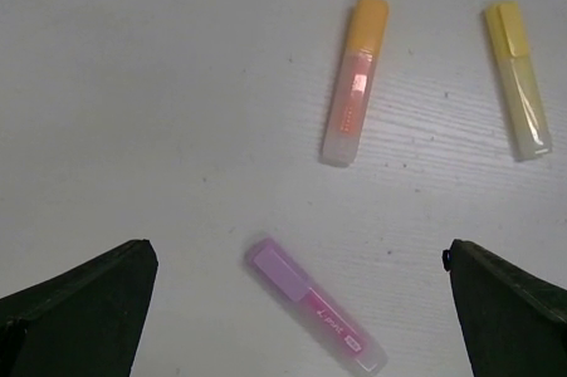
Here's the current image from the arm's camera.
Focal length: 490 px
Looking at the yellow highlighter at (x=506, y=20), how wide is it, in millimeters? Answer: 23 mm.
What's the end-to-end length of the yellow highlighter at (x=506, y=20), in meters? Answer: 0.12 m.
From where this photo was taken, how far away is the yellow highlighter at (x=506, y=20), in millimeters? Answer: 354 mm.
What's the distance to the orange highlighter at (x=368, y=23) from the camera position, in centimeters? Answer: 34 cm.
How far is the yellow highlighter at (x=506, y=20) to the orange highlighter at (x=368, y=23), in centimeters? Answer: 10 cm.
